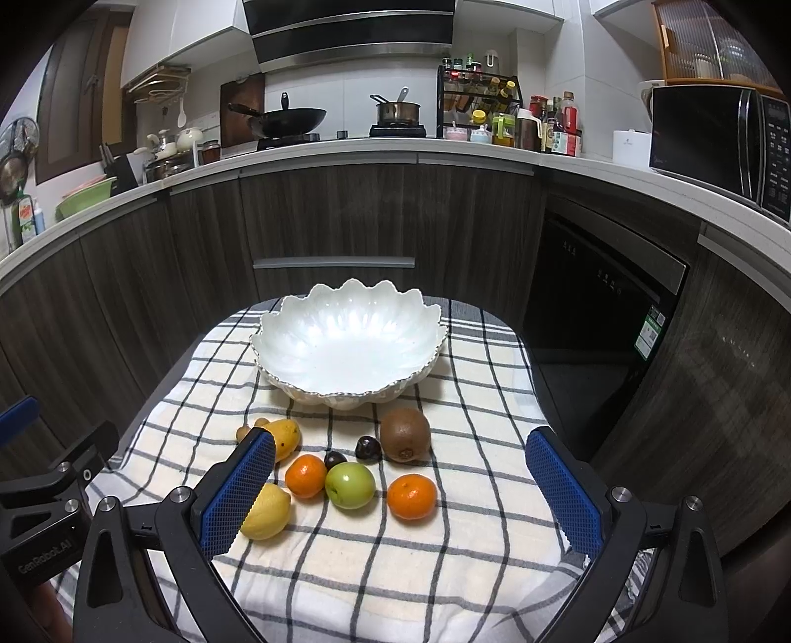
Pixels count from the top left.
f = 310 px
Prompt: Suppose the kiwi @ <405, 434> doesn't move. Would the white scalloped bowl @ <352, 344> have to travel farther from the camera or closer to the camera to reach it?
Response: closer

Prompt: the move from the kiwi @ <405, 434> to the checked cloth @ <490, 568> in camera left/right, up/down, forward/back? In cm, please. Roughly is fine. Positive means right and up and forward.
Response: 8, -11, -9

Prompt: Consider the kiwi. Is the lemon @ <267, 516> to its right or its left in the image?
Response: left

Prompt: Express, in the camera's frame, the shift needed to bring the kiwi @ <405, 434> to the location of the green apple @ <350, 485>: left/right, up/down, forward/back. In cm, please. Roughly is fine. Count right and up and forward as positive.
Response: -5, -4, -5

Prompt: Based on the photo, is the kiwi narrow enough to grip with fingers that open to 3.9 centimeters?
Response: No.

